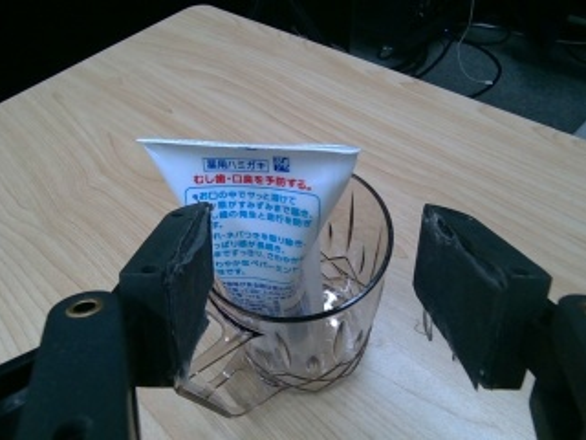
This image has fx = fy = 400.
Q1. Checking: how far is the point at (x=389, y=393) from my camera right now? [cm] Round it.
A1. roughly 21 cm

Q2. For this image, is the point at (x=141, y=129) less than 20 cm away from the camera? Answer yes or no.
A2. no

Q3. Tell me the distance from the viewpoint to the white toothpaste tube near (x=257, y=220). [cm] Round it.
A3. roughly 12 cm

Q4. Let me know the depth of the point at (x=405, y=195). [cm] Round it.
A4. roughly 29 cm

